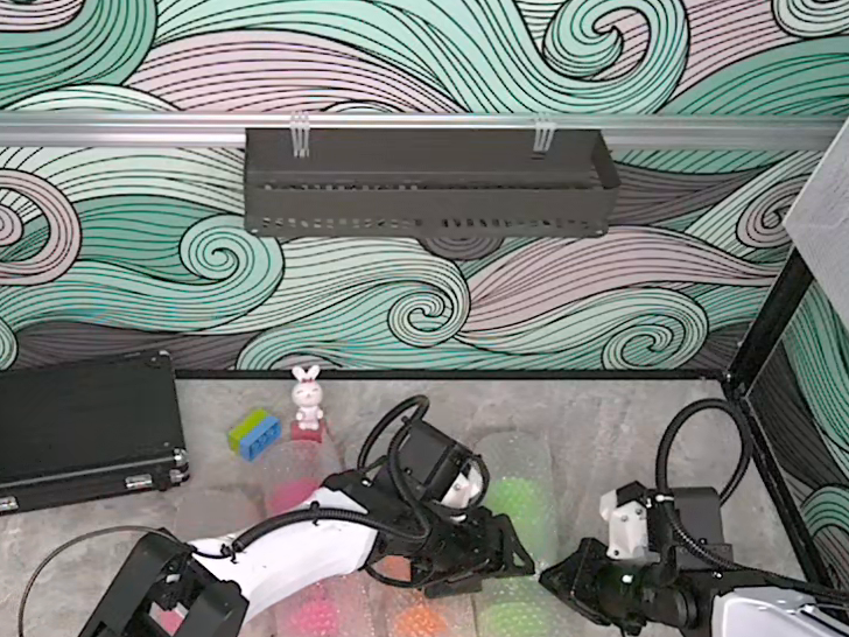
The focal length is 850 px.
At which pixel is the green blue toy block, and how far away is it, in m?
(252, 436), 1.148 m
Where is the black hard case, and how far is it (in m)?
(114, 419), 1.219 m
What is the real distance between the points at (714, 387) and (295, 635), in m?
0.747
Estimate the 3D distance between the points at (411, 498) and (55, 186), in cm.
61.9
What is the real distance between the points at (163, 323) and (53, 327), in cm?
15.7
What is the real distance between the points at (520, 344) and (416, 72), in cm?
44.1
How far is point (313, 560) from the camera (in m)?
0.654
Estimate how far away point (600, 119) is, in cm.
98.2
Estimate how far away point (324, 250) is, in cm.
111.7
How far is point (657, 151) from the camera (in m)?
1.019
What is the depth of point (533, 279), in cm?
116.2
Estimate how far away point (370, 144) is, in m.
0.960
